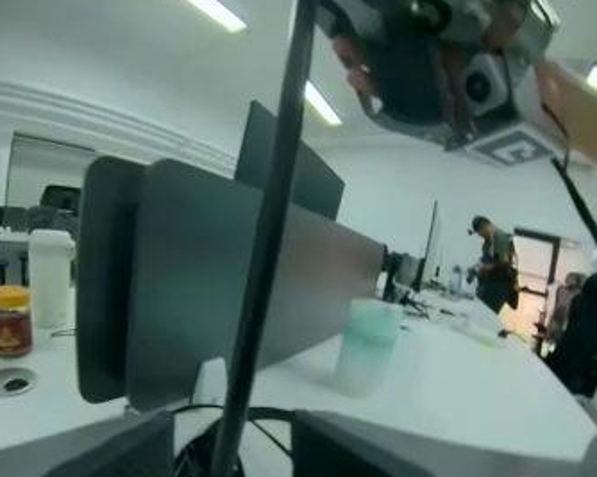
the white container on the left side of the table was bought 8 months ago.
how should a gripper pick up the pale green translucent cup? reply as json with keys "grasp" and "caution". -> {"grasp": "close gently around the sides, about halfway up", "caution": "keep it upright and don't squeeze hard, in case it flexes or has something in it"}
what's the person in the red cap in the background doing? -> the cap is actually dark, not red, and they're standing by the table looking down toward their hands.
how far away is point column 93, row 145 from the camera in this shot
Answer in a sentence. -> Point column 93, row 145 appears at a camera distance of 8.2 feet.
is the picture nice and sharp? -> no, it's fairly soft and blurry, especially toward the edges.
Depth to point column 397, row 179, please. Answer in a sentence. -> The distance from the camera to point column 397, row 179 is 14.8 feet.
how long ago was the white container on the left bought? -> 8 months ago
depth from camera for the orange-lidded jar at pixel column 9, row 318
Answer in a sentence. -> Along the camera's viewing axis, the orange-lidded jar at pixel column 9, row 318 is 0.7 feet out.
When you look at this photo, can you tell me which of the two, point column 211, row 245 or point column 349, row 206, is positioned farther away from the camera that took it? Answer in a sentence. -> Between point column 349, row 206 and point column 211, row 245, the one that lies farther from the camera is point column 349, row 206.
